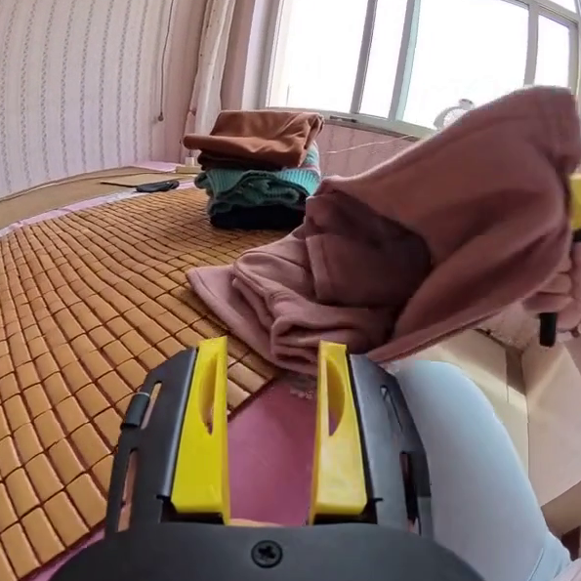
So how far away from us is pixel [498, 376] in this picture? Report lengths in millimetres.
1281
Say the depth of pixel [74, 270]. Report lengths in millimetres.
392
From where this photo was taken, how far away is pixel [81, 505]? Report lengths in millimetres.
117
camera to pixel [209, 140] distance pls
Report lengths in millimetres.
597
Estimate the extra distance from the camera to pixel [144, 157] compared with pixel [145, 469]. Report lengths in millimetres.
1864
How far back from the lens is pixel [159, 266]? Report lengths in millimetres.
432
